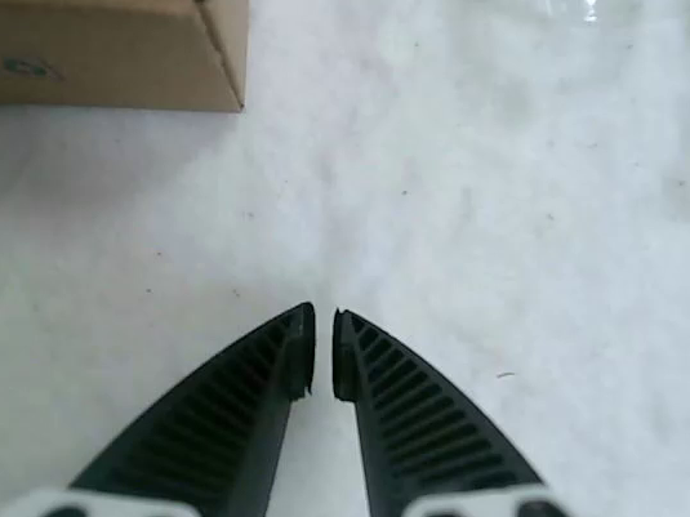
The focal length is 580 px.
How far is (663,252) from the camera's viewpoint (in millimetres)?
157

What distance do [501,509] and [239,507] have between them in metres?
0.038

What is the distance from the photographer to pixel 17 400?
0.475ft

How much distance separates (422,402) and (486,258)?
62 mm

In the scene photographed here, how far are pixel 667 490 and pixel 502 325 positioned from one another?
0.062 metres

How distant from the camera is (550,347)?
6.04 inches

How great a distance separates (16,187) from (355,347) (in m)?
0.097

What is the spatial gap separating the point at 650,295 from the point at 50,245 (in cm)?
15.7

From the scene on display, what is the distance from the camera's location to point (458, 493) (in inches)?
3.26

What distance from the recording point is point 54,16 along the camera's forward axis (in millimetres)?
96

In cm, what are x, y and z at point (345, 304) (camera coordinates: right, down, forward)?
(0.0, 1.2, 15.1)

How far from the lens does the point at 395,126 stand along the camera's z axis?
6.12 inches

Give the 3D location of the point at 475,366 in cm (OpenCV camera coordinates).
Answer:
(3.4, 2.8, 15.2)

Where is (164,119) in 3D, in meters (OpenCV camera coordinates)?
(-0.047, -0.036, 0.151)

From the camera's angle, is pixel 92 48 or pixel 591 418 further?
pixel 591 418

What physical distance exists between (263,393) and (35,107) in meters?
0.099

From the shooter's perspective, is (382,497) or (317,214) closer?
(382,497)

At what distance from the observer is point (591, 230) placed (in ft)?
0.514

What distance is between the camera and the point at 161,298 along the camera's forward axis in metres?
0.148

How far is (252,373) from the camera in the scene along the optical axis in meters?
0.112

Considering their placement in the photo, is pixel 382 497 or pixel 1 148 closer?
pixel 382 497
